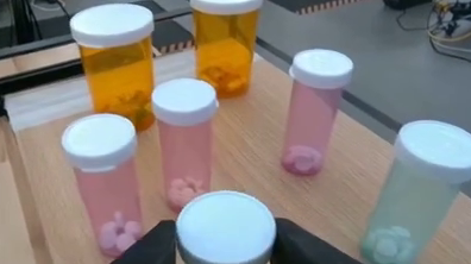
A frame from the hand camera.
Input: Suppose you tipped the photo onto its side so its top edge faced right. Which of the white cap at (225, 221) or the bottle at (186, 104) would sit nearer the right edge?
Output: The bottle
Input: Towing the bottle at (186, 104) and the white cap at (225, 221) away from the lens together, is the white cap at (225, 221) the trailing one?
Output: Yes
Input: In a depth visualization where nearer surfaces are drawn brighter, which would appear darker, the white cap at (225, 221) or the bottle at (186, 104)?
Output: The bottle
